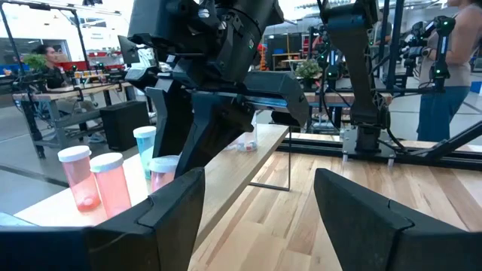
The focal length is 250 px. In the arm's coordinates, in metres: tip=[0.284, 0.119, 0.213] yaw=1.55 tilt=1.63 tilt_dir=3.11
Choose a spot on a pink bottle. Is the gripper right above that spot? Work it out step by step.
Pink bottle: pixel (106, 164)
Spot straight below the gripper: below the picture
Error right in the picture ≈ -0.127 m
Error up in the picture ≈ 0.090 m
Picture right, in the arm's axes = (cos(yaw), sin(yaw)) = (cos(1.55), sin(1.55)) = (0.021, 1.000)
Picture up, in the arm's axes = (-sin(yaw), cos(yaw)) = (-1.000, 0.021)
Move = error right · picture right + error up · picture up = -0.127 · (0.021, 1.000) + 0.090 · (-1.000, 0.021) = (-0.093, -0.125) m
New position = tip + move = (0.284, 0.119) + (-0.093, -0.125) = (0.191, -0.006) m
Length of the move = √((-0.093)² + (-0.125)²) = 0.156 m
Lined up (within 0.02 m)? 0.156 ≥ 0.02, so no
